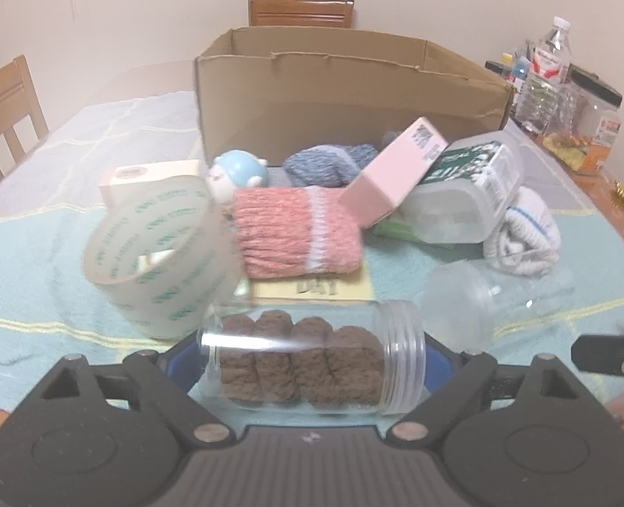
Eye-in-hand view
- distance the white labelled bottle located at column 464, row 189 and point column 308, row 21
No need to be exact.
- 1.20 m
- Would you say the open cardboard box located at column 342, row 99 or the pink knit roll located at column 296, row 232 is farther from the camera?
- the open cardboard box
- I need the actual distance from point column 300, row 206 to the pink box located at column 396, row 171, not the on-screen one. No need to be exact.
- 0.06 m
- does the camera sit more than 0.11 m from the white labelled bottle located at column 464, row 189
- yes
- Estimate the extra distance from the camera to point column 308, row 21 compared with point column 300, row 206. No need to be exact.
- 0.83 m
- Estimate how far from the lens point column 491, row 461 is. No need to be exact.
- 0.05 m
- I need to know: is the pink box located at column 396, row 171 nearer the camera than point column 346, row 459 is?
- no
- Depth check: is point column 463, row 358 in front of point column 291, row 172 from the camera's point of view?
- yes
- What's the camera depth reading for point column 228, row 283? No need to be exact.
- 0.18 m
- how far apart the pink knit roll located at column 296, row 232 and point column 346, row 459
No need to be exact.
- 0.15 m
